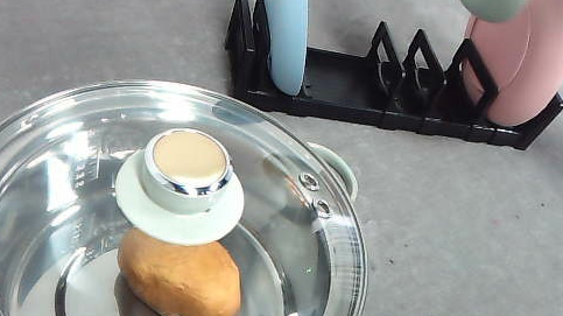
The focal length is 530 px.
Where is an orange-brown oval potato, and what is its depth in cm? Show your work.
Position in the image: (178, 280)
Endpoints: (121, 273), (241, 292)
Apparent size = sqrt((241 - 121)**2 + (292 - 273)**2) = 121 px
True size ~ 8.3 cm
Depth = focal length * true size / apparent size = 530 * 8.3 / 121 = 36.4 cm
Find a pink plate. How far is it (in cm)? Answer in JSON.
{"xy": [527, 43], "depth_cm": 58.6}
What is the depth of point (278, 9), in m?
0.509
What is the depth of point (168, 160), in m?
0.271
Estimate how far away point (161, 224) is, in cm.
27.6
